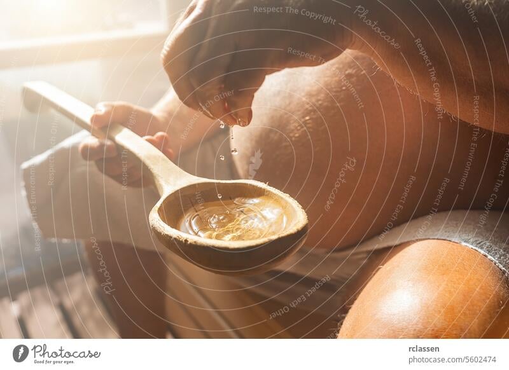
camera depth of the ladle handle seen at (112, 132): 66.0 cm
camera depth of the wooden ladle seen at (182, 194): 59.1 cm
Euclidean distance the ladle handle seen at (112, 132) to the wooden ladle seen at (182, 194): 12.2 cm
